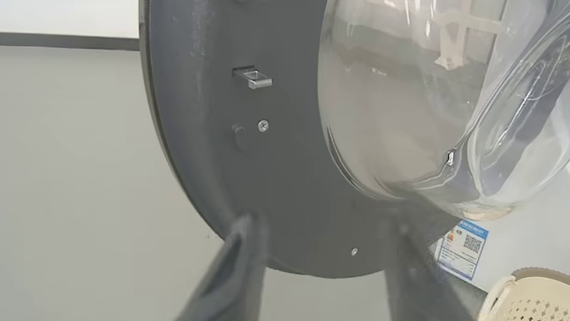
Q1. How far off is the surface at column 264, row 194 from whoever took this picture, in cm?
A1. about 27.5 centimeters

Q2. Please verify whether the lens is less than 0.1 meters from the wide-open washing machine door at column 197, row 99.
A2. nope

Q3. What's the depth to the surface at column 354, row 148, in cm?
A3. about 29.4 centimeters

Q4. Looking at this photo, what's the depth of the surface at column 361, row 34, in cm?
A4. about 25.3 centimeters

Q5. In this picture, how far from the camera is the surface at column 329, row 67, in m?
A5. about 0.263 meters

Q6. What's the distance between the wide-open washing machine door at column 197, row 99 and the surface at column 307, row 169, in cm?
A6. about 8.9 centimeters

